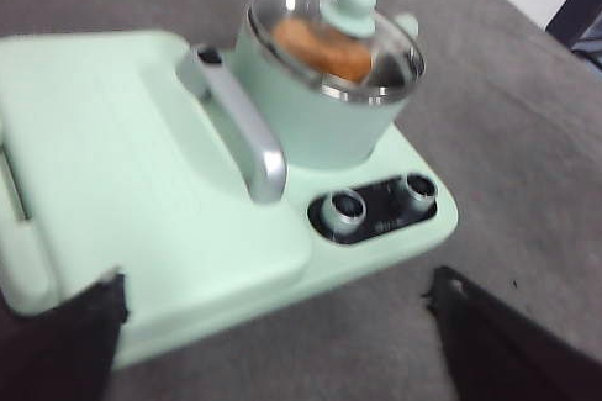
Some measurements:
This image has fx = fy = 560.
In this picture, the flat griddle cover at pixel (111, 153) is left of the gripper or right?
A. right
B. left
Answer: B. left
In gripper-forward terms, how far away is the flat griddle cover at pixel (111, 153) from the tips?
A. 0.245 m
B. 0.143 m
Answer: A. 0.245 m
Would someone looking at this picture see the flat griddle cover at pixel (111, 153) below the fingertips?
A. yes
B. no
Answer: B. no
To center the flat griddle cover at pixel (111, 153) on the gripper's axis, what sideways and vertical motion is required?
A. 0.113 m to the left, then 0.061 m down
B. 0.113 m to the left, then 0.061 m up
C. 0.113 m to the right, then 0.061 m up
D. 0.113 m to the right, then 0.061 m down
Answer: A. 0.113 m to the left, then 0.061 m down
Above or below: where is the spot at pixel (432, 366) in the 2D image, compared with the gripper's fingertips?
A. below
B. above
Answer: A. below
